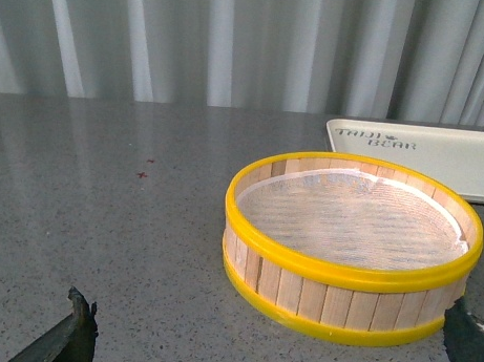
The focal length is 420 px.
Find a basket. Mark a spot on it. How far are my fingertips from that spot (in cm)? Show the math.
Where the fingertips would meet: at (265, 322), depth ≈ 10.2 cm
Basket: at (377, 290), depth ≈ 28.1 cm
Forward = object depth − fingertip depth = 28.1 − 10.2 = 17.9 cm
Right of the fingertips ≈ 9.1 cm
Down from the fingertips ≈ 1.6 cm
Distance = √(forward² + right² + down²) = √(17.9² + 9.1² + 1.6²) = 20.1 cm
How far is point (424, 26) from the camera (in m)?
0.730
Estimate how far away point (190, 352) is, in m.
0.297
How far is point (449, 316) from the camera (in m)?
0.099
